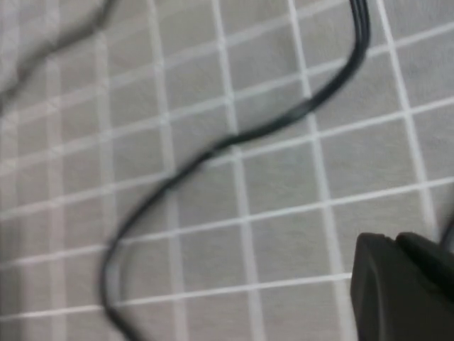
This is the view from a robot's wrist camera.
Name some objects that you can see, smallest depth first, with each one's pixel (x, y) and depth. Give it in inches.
black cable: [109, 270]; 11.4 in
black cable: [98, 19]; 13.1 in

